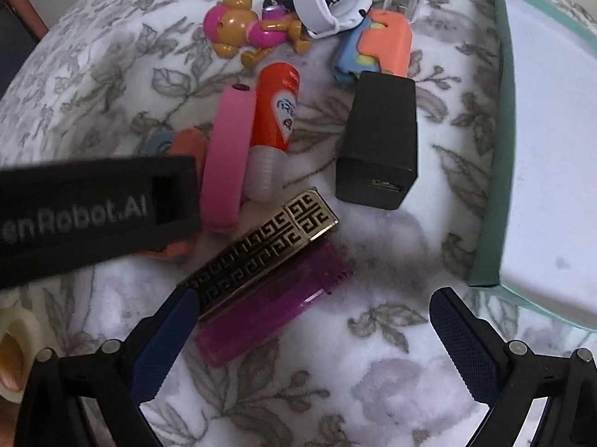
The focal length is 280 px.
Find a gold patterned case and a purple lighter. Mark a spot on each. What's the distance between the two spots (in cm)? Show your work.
Gold patterned case: at (305, 216), depth ~ 11.8 cm
Purple lighter: at (310, 276), depth ~ 11.5 cm
Difference across the image ~ 2.5 cm
Depth difference = 11.8 - 11.5 = 0.3 cm
Total distance = sqrt(difference across the image**2 + depth difference**2) = sqrt(2.5**2 + 0.3**2) = 2.5 cm
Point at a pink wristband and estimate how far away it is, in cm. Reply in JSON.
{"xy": [225, 166], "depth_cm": 10.0}
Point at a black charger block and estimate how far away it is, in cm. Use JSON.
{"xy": [376, 170], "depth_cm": 10.0}
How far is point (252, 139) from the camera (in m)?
0.129
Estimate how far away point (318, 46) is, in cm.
17.0
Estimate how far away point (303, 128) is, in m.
0.150
